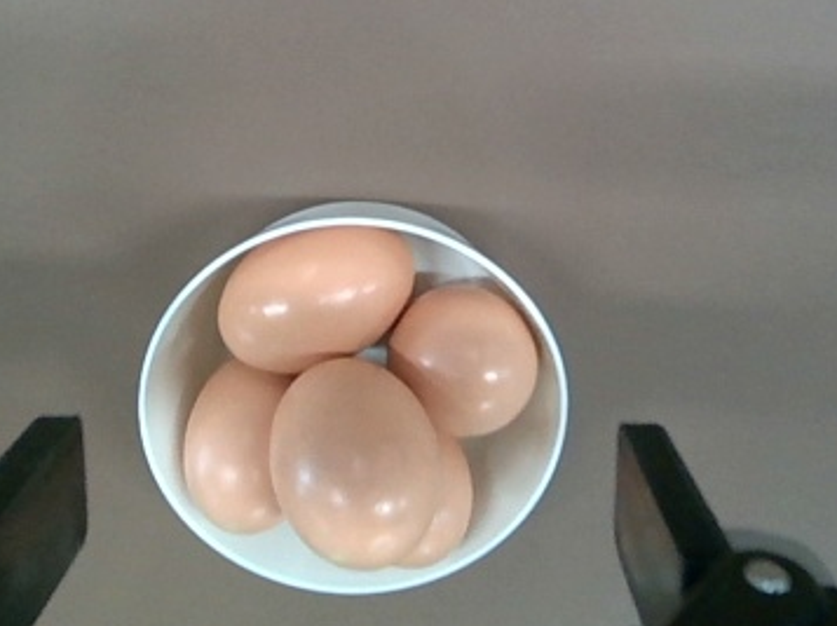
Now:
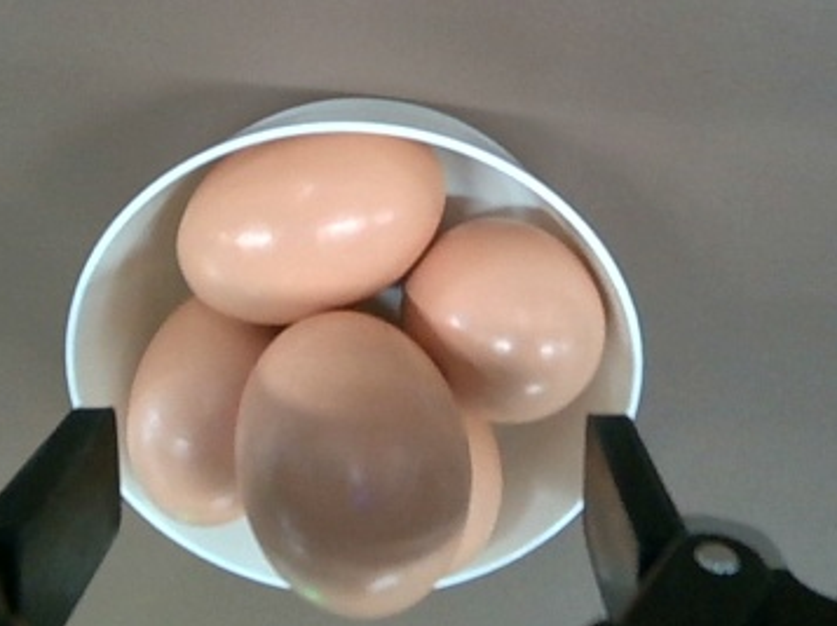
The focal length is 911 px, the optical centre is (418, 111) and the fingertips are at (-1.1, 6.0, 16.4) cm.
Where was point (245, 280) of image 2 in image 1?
[269, 340]
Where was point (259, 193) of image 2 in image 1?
[276, 275]
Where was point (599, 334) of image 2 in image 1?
[532, 366]
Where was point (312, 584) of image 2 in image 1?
[332, 577]
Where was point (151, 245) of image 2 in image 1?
[199, 320]
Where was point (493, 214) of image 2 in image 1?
[453, 283]
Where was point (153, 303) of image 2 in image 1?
[202, 364]
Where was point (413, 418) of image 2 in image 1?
[398, 431]
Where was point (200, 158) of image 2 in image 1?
[232, 252]
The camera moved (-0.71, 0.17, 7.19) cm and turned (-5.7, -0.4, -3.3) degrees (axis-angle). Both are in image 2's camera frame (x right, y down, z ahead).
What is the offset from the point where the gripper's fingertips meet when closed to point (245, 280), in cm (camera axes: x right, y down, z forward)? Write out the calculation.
In image 1: (269, 340)
Lens distortion: small
Corrected for the turn = (269, 340) rotated by (5.7, 0.4, 3.3) degrees = (268, 237)
Parallax in y = 237 - 280 = -43 px
Pixels from centre = 237 - 111 = 126 px
Depth = (focal length × move down - pixels from centre × move ahead) / parallax = (911 × 0.17 - 126 × 7.19) / (-43) = (154.87 - 905.94) / (-43) = -751.07 / (-43) = 17.5 cm
Right of the camera = (x - centre x) × depth / focal length = (245 - 418) × 17.5 / 911 = -3.3 cm
Down from the camera = (y - centre y) × depth / focal length = (280 - 111) × 17.5 / 911 = 3.2 cm
From the fingertips = (right, down, depth) - fingertips = (-3.3, 3.2, 17.5) - (-1.1, 6.0, 16.4) = (-2.2, -2.8, 1.1) cm
Between the fingers? no
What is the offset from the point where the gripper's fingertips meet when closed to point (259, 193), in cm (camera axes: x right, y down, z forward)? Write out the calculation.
In image 1: (276, 275)
Lens distortion: small, but the point shifts too little to triangulate reliably
Depth by eye ≈ 18.1 cm
Right of the camera = (x - centre x) × depth / focal length = (259 - 418) × 18.1 / 911 = -3.2 cm
Down from the camera = (y - centre y) × depth / focal length = (193 - 111) × 18.1 / 911 = 1.6 cm
From the fingertips = (right, down, depth) - fingertips = (-3.2, 1.6, 18.1) - (-1.1, 6.0, 16.4) = (-2.1, -4.4, 1.7) cm
Between the fingers? no
